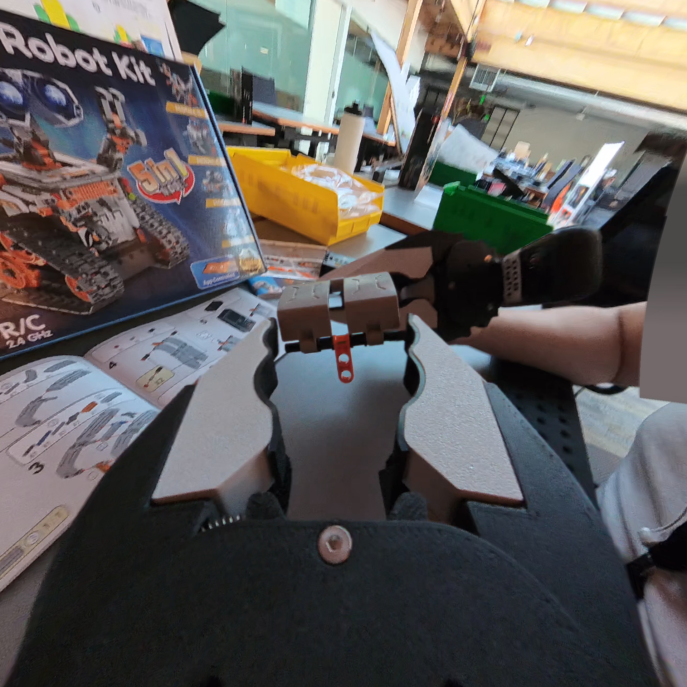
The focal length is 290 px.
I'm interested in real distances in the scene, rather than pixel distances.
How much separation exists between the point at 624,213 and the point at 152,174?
980 mm

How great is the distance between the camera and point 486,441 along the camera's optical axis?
0.072 m

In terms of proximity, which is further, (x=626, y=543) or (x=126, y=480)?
(x=626, y=543)

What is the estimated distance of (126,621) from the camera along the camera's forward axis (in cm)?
4.2

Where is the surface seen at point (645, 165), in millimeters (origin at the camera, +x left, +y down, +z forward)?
(-5083, -2989, 4849)

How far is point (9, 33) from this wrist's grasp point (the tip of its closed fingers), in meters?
0.314

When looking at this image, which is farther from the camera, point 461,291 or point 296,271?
point 296,271

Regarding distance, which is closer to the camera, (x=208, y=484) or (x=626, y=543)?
(x=208, y=484)

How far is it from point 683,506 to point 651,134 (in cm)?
768.1

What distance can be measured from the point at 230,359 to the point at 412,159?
1.323 m

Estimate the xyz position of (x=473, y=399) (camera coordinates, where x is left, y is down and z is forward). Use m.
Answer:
(-0.038, 0.016, 0.085)

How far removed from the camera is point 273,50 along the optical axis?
4464mm

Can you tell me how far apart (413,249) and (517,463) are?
0.197 meters

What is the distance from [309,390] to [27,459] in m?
0.191

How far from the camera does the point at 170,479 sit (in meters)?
0.065

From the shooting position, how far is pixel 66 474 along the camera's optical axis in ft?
0.557

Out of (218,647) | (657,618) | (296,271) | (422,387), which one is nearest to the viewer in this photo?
(218,647)

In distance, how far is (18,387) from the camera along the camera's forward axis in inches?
7.81

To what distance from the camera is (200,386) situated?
90mm

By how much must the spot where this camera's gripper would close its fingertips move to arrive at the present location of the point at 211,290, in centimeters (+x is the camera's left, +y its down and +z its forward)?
(14.3, -4.4, 16.2)

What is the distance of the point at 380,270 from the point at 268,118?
249.2 centimetres

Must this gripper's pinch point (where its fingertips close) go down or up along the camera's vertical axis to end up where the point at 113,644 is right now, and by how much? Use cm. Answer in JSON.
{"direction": "down", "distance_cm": 5.6}

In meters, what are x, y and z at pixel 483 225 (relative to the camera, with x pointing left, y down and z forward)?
(-0.360, -0.303, 0.739)

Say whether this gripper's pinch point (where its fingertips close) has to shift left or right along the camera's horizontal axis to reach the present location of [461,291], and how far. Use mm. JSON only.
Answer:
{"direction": "right", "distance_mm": 100}

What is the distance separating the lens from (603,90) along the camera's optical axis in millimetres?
4867

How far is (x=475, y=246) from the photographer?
0.798ft

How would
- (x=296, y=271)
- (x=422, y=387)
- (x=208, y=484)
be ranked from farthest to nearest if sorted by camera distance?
(x=296, y=271), (x=422, y=387), (x=208, y=484)
